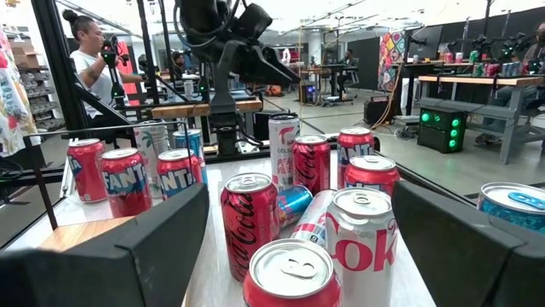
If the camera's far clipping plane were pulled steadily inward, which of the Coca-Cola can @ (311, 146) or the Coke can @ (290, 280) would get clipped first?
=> the Coca-Cola can
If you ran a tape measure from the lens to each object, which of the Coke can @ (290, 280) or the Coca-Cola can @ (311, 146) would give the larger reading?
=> the Coca-Cola can
